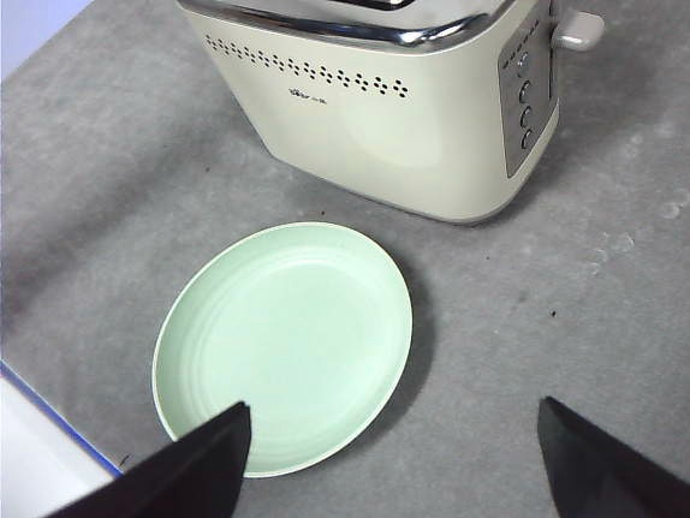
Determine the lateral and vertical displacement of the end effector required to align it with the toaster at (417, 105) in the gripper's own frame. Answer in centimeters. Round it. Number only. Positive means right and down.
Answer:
(1, -6)
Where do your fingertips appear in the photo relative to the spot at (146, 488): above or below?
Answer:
above
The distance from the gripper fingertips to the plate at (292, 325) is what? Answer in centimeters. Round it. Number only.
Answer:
31
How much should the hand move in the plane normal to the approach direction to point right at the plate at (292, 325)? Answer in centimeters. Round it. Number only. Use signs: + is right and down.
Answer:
(-8, 11)
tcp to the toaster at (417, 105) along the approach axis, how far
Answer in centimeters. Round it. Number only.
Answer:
23
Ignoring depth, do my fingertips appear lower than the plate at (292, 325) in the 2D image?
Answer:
yes
